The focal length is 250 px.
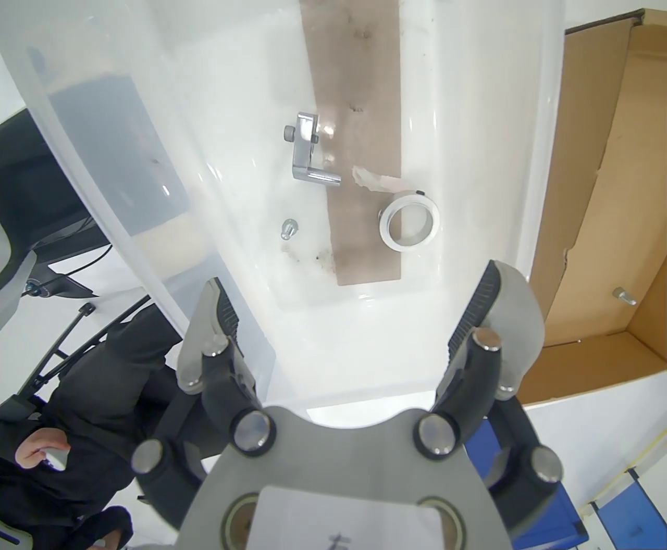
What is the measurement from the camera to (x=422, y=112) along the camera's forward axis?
0.172 meters

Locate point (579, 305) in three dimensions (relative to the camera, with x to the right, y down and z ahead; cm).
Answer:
(26.6, 5.1, 27.3)

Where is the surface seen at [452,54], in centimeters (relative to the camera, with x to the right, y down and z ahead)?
(7.0, -13.2, 15.5)

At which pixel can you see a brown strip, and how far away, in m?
[359,103], 0.166 m

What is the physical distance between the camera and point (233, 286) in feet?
0.756

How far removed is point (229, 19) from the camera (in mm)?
138

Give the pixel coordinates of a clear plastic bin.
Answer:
(172, 172)

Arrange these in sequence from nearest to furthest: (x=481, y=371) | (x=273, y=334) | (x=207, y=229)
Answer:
1. (x=481, y=371)
2. (x=207, y=229)
3. (x=273, y=334)

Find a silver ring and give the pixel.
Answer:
(409, 221)

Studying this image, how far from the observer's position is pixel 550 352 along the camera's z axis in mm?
292

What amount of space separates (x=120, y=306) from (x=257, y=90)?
4.060 feet

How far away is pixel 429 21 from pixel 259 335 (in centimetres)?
29.3

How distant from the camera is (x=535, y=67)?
16.0 cm

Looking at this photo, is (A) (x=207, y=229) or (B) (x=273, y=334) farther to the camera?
(B) (x=273, y=334)

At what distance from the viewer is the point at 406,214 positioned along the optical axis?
204 mm

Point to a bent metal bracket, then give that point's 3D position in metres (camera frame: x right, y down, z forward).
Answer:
(307, 152), at (-0.023, -0.071, 0.163)

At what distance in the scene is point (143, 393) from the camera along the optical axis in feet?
2.464

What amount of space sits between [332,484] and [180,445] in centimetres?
4.9

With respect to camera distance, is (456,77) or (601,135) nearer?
(601,135)

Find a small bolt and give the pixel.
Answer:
(287,226)

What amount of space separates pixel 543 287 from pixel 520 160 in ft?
0.333

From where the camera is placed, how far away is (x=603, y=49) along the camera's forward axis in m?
0.124
